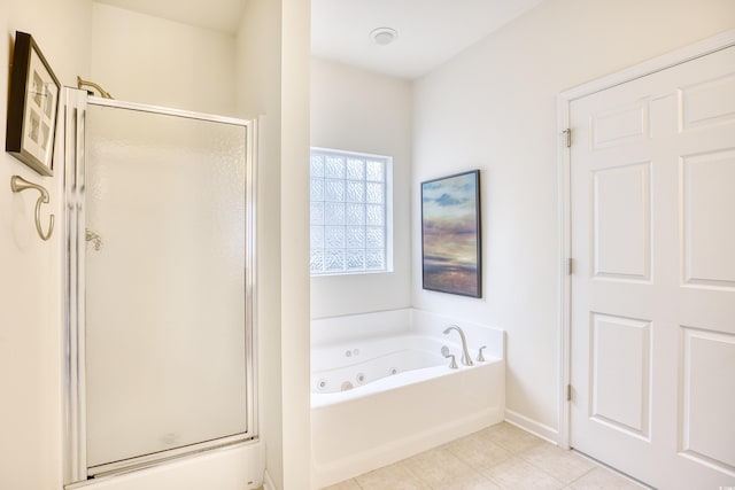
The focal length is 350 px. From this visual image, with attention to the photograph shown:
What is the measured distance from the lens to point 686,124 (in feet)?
5.32

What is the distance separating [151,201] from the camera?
5.65ft

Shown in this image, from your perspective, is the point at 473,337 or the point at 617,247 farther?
the point at 473,337

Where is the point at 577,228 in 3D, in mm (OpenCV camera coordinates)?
(1246, -96, 2057)

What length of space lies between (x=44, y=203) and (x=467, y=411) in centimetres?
247

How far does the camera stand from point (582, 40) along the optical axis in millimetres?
2016

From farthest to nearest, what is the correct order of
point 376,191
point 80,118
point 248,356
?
point 376,191
point 248,356
point 80,118

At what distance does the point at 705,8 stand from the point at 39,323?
3.06 meters

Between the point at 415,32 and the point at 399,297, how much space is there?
2211mm

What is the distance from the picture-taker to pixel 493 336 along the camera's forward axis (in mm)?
2553

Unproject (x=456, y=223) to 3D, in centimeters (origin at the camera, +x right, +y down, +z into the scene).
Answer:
(74, -18, 287)

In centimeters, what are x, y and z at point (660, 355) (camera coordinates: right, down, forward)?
(145, 54, 170)

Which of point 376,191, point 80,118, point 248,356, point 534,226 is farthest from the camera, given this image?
point 376,191

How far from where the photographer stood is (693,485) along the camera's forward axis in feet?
5.22

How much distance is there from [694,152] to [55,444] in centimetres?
304

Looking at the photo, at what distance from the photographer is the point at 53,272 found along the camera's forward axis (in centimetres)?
141

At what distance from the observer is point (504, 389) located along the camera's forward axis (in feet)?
8.15

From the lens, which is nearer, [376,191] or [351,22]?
[351,22]

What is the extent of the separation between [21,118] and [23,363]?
0.78 meters

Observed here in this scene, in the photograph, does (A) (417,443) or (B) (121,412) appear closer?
(B) (121,412)

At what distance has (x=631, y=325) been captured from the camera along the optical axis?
1821 mm

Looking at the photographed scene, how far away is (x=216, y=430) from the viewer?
179 centimetres

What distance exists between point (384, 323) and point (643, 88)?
2431 mm
